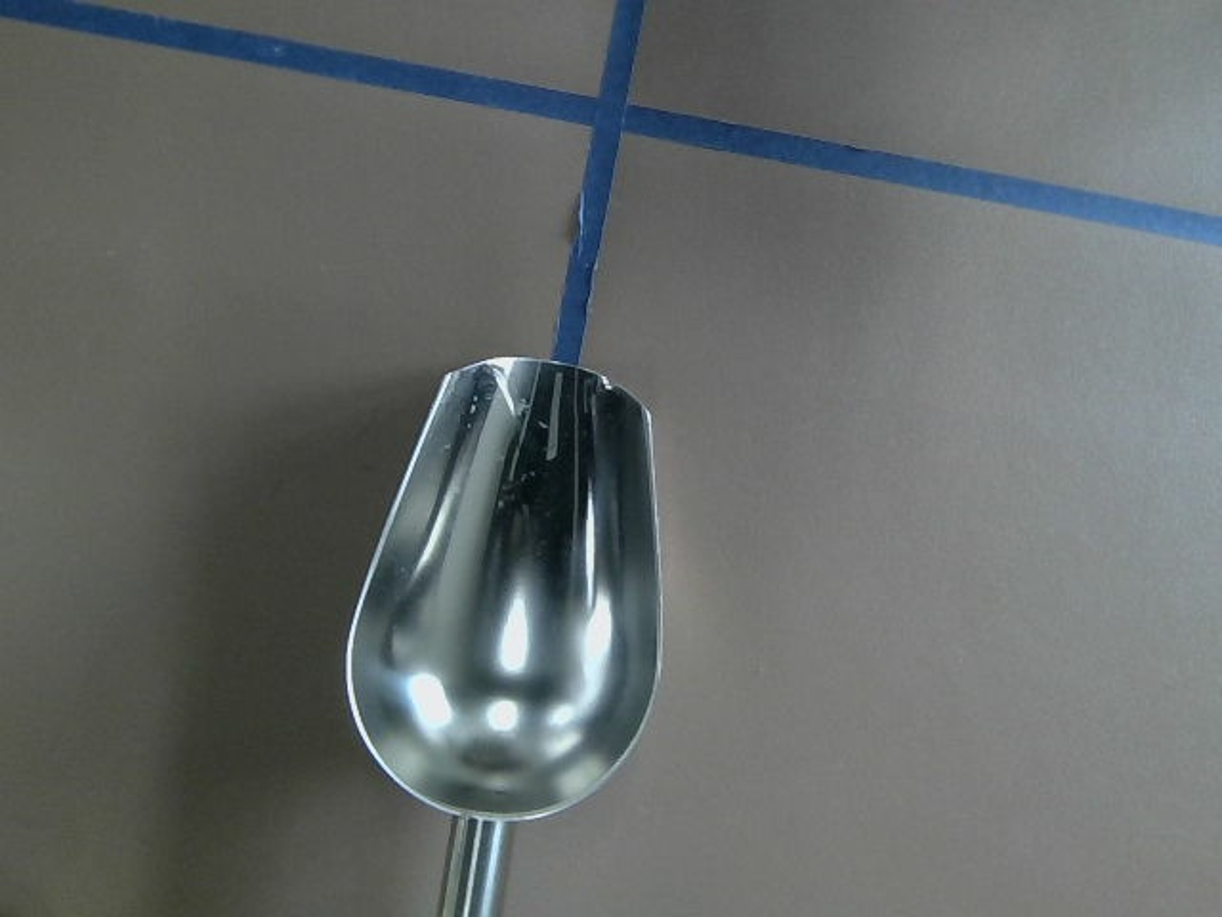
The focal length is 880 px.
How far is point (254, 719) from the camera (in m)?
0.317
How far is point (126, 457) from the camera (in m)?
0.313
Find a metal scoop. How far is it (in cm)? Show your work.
Pixel: (506, 610)
Endpoints: (350, 637), (659, 637)
Size in the image = 659 - 350 = 309 px
Physical size: about 9.9 cm
Depth = focal length * physical size / size in the image = 880 * 9.9 / 309 = 28.2 cm
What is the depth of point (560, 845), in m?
0.323
